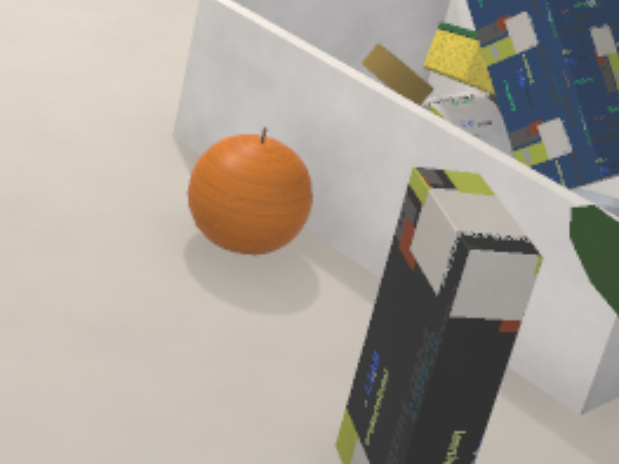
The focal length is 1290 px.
A string stretched from pixel column 408, row 422 to the box seen at column 434, row 356 would measure 4.1 cm.
The box seen at column 434, row 356 lies at roughly 57.9 cm from the camera.
Pixel column 481, row 104 appears at a camera distance of 100.1 cm.
The depth of pixel column 551, row 90 is 83.2 cm.
The camera is separated from pixel column 556, row 368 by 78.1 cm.
Pixel column 457, row 104 has a depth from the camera of 98.6 cm.
